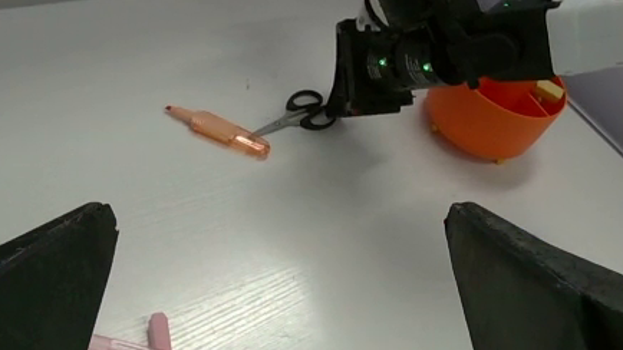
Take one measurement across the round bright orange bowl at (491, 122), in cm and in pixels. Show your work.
Real size ≈ 14.0 cm
Edges: (428, 122), (555, 119)
Size in pixels = √((555 - 428)² + (122 - 119)²) = 127 px
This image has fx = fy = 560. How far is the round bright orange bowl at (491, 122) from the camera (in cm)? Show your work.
Distance = focal length × real size / size in pixels = 560 × 14.0 / 127 = 61.7 cm
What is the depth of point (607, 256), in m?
0.633
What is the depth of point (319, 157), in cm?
60.8
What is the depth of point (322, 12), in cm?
78.9
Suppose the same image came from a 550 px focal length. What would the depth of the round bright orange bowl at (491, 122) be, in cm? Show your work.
Distance = focal length × real size / size in pixels = 550 × 14.0 / 127 = 60.6 cm
